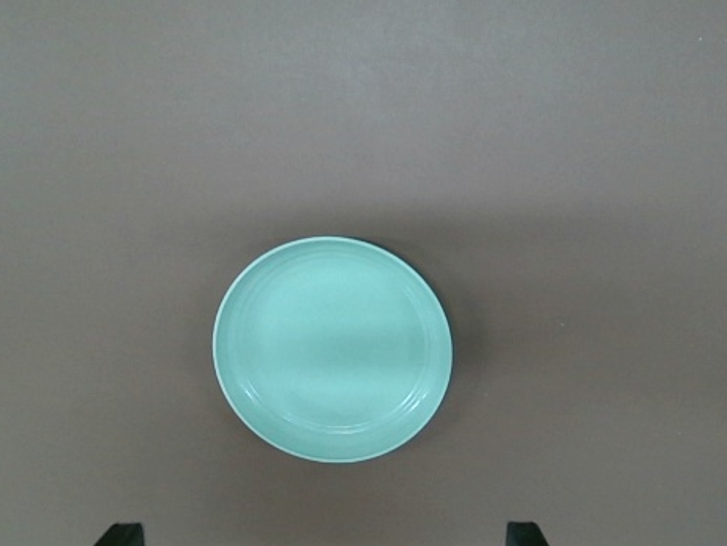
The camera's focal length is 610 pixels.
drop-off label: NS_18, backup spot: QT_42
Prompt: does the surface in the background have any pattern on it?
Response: no, it's mostly plain grey-brown with a few tiny pale specks.

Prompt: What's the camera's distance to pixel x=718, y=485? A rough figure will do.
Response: That's 53 centimeters.

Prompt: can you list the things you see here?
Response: there's a light green plate, a plain grey-brown surface, and two dark gripper tips at the bottom.

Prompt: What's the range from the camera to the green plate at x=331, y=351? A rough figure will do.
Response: The green plate at x=331, y=351 sits about 52 centimeters away.

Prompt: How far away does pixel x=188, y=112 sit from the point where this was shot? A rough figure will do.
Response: Depth: 49 centimeters.

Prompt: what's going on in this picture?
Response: a round mint green plate sits empty on a plain grey-brown surface, with two dark gripper tips peeking in at the bottom edge.

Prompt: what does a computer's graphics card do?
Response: it handles the work of drawing images and video to show on the screen.

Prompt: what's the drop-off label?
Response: the drop-off label is NS_18.

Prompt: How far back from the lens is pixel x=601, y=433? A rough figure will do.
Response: The depth is 53 centimeters.

